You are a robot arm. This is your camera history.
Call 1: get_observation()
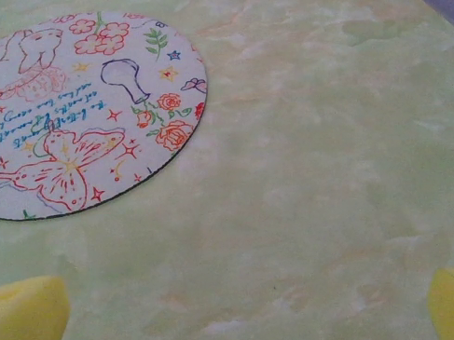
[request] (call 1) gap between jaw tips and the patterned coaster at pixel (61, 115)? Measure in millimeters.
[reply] 175 millimeters
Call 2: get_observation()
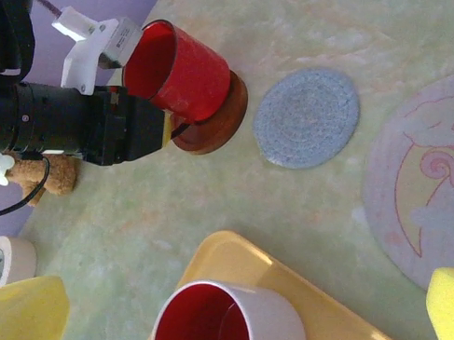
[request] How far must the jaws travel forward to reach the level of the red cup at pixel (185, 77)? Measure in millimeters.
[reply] 275 millimeters
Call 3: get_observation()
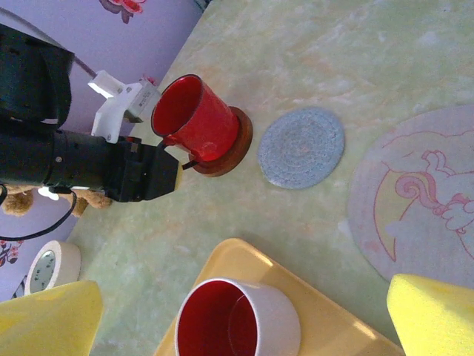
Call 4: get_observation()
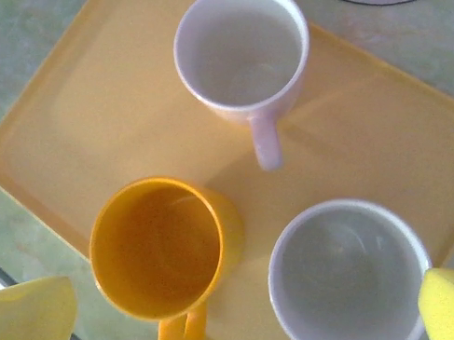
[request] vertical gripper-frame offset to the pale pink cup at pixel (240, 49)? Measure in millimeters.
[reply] Up 22 millimeters
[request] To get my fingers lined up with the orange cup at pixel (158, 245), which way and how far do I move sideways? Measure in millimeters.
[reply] Left 68 millimeters
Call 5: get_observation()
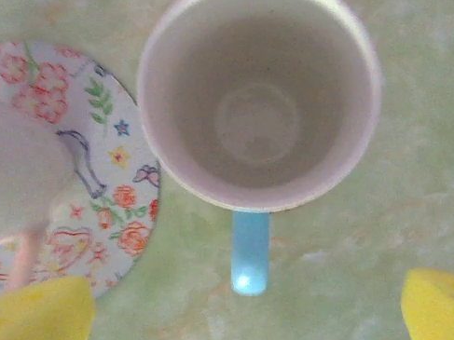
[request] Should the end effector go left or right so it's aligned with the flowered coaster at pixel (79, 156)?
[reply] Left
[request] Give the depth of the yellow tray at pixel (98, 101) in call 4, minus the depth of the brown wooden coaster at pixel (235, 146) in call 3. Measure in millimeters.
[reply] -53 millimeters
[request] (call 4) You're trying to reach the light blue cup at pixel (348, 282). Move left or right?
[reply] Right
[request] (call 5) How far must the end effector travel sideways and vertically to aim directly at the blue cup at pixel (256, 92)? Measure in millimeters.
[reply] Right 9 millimeters / up 7 millimeters
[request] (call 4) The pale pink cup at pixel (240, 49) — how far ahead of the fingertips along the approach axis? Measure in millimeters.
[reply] 224 millimeters
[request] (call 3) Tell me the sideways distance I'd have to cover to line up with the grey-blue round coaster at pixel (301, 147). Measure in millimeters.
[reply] Right 71 millimeters
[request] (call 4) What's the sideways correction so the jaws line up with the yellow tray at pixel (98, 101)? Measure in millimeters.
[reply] Left 134 millimeters
